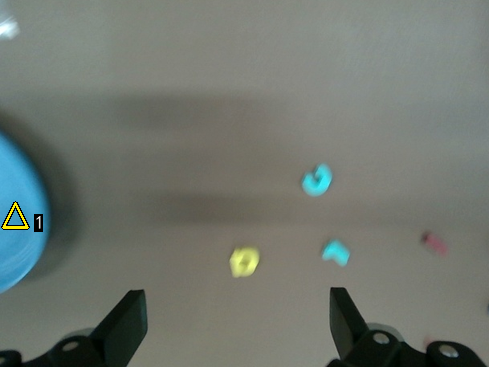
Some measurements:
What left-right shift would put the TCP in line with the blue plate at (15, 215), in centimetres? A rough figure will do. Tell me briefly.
23 cm to the left, approximately.
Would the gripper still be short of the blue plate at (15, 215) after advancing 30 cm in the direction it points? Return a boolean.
False
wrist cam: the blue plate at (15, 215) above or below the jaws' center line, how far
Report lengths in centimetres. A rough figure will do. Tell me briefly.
Roughly 1 cm up.
